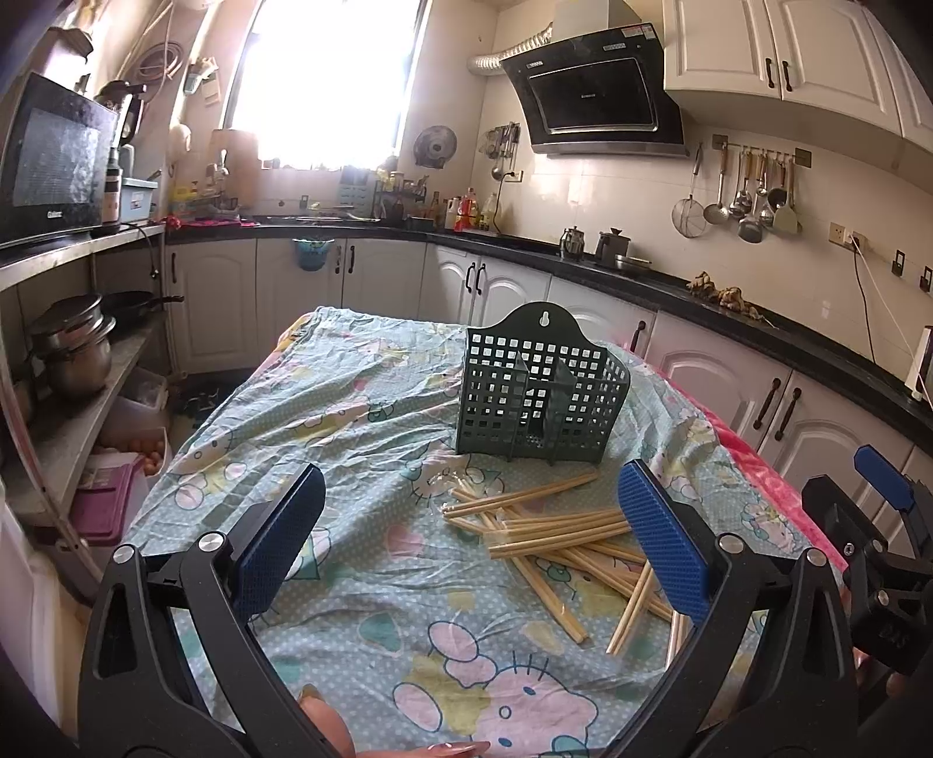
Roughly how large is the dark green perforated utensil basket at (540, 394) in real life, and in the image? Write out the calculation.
True size ~ 17.5 cm
Edges: (537, 458), (553, 304)
Apparent size = sqrt((553 - 537)**2 + (458 - 304)**2) = 155 px
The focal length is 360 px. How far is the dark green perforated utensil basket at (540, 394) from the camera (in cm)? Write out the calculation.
Distance = focal length * true size / apparent size = 360 * 17.5 / 155 = 40.6 cm
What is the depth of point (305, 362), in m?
0.524
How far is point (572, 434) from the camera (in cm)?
37.9
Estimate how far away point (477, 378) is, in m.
0.347
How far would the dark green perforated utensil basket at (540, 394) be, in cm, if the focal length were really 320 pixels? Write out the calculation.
Distance = focal length * true size / apparent size = 320 * 17.5 / 155 = 36.1 cm
